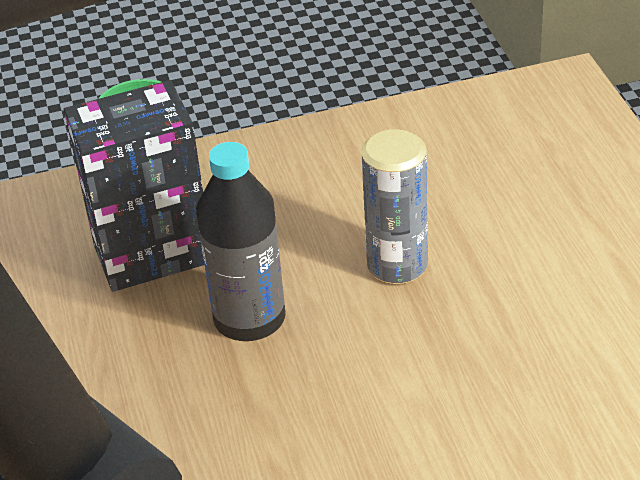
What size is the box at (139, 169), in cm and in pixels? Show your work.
Physical span: about 16.8 cm
Edges: (122, 92), (163, 276)
Apparent span = sqrt((163 - 122)^2 + (276 - 92)^2) = 189 px
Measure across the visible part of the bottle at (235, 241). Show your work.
Physical span: about 6.1 cm
Edges: (202, 245), (277, 237)
Apparent span = sqrt((277 - 202)^2 + (245 - 237)^2) = 75 px
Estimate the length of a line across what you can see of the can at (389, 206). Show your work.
Physical span: about 5.1 cm
Edges: (364, 206), (426, 206)
Apparent span = 426 - 364 = 62 px
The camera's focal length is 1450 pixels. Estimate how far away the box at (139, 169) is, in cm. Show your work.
Depth = focal length * physical span / apparent span = 1450 * 16.8 / 189 = 128.9 cm
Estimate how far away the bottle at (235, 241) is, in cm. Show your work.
Depth = focal length * physical span / apparent span = 1450 * 6.1 / 75 = 117.9 cm
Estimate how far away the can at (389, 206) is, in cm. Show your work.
Depth = focal length * physical span / apparent span = 1450 * 5.1 / 62 = 119.3 cm
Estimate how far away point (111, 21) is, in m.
2.92
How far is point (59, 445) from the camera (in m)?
0.88
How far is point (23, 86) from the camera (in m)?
2.78
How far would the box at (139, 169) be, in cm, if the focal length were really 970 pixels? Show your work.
Depth = focal length * physical span / apparent span = 970 * 16.8 / 189 = 86.2 cm
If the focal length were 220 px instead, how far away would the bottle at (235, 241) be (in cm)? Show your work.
Depth = focal length * physical span / apparent span = 220 * 6.1 / 75 = 17.9 cm
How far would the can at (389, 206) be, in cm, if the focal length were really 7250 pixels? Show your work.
Depth = focal length * physical span / apparent span = 7250 * 5.1 / 62 = 596.4 cm
